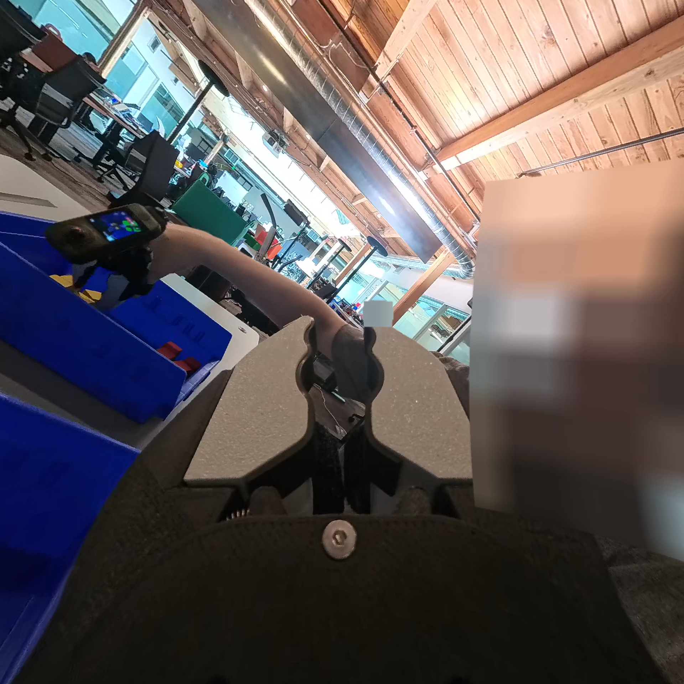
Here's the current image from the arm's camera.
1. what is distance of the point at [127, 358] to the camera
The camera is separated from the point at [127, 358] by 34 cm.
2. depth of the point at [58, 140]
The camera sees the point at [58, 140] at a depth of 386 cm.
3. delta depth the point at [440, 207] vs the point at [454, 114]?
Taking the point at [454, 114] as the reference, the point at [440, 207] is farther away by 74 cm.
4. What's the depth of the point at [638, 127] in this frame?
Seen from the camera, the point at [638, 127] lies at a depth of 215 cm.
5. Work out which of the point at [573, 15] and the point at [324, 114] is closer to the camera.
Comparing the point at [573, 15] and the point at [324, 114], the smaller distance from the camera belongs to the point at [573, 15].
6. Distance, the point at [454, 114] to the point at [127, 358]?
The Euclidean distance from the point at [454, 114] to the point at [127, 358] measures 423 cm.
